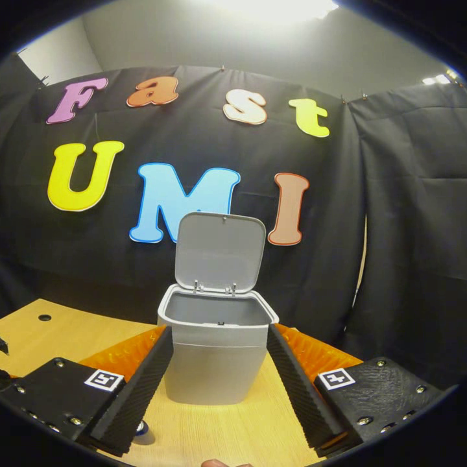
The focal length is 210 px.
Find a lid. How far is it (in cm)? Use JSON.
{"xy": [219, 251], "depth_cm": 43.5}
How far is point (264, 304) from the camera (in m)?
0.377
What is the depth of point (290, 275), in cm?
75.5
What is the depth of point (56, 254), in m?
0.592
